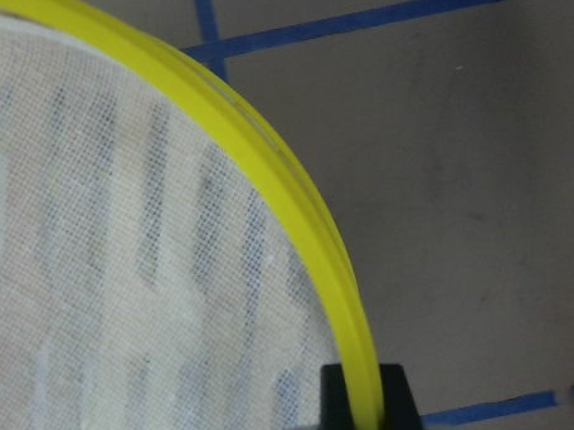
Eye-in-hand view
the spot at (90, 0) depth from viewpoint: 13.1 in.
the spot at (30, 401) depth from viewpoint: 7.8 in.
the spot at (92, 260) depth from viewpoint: 7.3 in.
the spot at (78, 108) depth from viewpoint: 6.7 in.
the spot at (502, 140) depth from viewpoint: 12.8 in.
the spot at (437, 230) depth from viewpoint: 13.2 in.
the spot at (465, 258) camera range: 13.2 in.
